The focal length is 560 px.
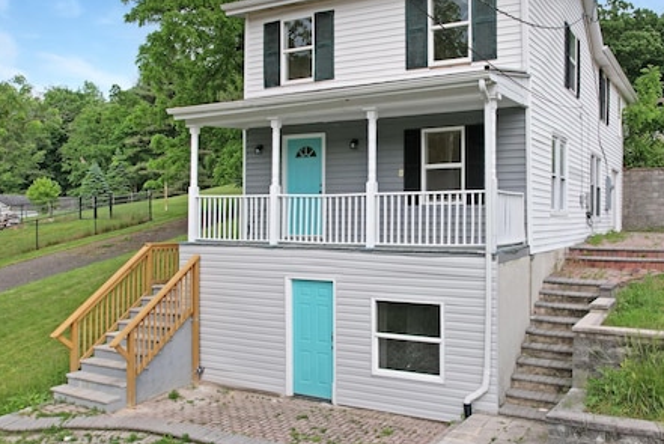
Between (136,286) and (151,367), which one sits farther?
(136,286)

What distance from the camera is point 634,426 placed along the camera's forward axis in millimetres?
4644

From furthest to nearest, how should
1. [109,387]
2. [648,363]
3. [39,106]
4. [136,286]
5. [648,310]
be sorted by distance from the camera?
1. [39,106]
2. [136,286]
3. [109,387]
4. [648,310]
5. [648,363]

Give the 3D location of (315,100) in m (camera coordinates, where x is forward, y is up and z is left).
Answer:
(8.85, 1.90, 0.24)

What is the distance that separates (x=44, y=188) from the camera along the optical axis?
3846 centimetres

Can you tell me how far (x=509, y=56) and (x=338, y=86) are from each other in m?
3.38

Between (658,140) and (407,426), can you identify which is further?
(658,140)

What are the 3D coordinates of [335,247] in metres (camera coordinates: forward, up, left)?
(8.55, -0.40, -0.06)

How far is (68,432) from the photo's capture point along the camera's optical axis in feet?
25.0

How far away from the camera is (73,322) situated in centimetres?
926

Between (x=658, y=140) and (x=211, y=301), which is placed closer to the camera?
(x=211, y=301)

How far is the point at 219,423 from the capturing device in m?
7.66

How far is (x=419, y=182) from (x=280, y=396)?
4405 millimetres

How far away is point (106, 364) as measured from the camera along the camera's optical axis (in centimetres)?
898

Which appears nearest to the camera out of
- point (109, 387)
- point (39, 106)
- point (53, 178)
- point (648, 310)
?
point (648, 310)

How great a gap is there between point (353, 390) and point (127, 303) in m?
4.58

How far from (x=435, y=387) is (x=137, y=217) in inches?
772

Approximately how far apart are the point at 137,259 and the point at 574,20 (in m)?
9.95

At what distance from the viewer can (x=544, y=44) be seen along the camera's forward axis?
9.86 metres

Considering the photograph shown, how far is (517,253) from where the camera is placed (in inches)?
312

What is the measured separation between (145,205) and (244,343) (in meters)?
22.5

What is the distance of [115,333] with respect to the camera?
9.77 m

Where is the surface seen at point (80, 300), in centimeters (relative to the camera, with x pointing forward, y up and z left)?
(1292, -176, 557)
